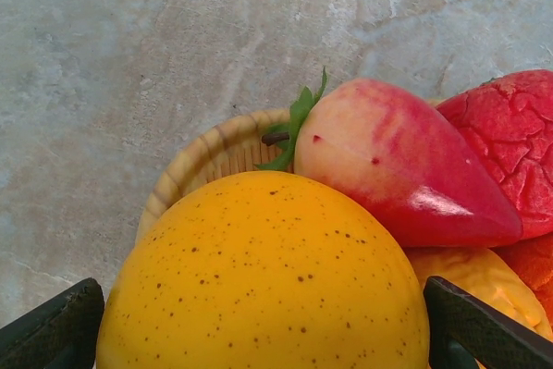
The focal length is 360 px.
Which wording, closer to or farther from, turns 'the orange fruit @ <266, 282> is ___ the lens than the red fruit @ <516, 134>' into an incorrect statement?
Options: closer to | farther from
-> farther from
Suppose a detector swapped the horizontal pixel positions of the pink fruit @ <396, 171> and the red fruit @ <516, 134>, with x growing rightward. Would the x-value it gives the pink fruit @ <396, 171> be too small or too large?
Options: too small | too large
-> too large
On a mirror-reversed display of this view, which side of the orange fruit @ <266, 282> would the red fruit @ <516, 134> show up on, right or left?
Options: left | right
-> left
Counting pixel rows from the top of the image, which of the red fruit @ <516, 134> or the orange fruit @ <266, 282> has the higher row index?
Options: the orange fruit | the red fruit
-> the orange fruit
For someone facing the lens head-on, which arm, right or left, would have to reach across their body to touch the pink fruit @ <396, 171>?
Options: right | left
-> right
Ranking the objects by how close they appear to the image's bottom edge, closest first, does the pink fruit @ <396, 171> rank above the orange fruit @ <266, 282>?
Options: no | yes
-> no
